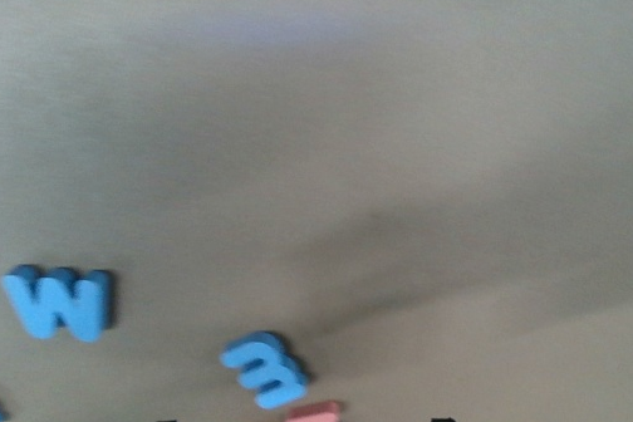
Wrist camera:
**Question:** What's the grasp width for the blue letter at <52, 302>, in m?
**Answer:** 0.04 metres

